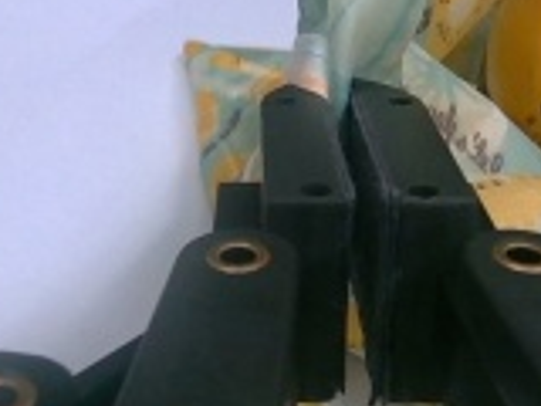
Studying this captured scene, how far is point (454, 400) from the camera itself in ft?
0.288

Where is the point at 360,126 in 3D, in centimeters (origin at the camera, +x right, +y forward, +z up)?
(1.3, 10.3, 1.1)

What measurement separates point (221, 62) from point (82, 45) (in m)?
0.080

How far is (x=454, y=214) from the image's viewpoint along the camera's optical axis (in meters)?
0.085

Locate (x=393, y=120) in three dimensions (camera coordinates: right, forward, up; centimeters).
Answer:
(1.8, 10.6, 1.2)

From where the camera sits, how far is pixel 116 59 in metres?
0.366

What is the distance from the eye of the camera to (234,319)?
0.069 metres

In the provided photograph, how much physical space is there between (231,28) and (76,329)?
192mm

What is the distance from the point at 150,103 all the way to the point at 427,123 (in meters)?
0.260

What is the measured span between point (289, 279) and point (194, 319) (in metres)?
0.011

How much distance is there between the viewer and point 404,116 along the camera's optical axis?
0.350ft

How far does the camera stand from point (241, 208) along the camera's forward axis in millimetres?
100

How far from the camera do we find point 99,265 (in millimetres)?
288

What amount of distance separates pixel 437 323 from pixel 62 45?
321 millimetres

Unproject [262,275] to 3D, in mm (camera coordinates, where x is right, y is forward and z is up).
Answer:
(-1, 76, -7)

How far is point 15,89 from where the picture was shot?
0.344 metres

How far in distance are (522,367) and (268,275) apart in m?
0.026

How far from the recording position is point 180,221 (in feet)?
1.001
